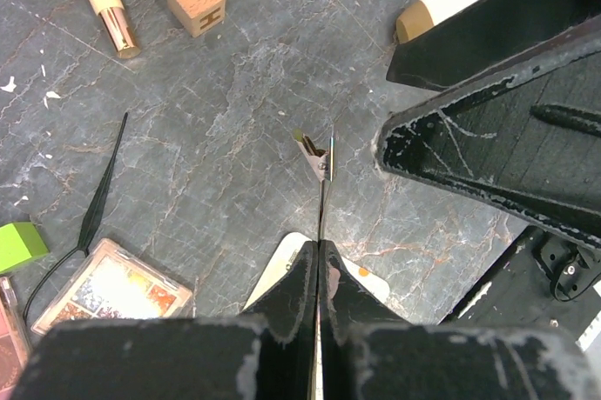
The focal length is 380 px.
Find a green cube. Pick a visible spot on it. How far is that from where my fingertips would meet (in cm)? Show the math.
Where the fingertips would meet: pixel (318, 250), depth ≈ 14.9 cm
Green cube: pixel (11, 245), depth ≈ 22.6 cm
Ahead = object depth − fingertip depth = 22.6 − 14.9 = 7.7 cm
Right of the fingertips ≈ -18.7 cm
Down from the fingertips ≈ 0.7 cm
Total distance = √(ahead² + right² + down²) = √(7.7² + (-18.7)² + 0.7²) = 20.2 cm
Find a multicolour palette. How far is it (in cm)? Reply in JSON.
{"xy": [116, 288], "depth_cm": 25.5}
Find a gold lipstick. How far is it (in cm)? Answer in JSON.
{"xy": [116, 14], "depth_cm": 25.5}
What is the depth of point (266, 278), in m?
0.289
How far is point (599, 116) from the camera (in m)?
0.075
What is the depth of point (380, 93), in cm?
32.2
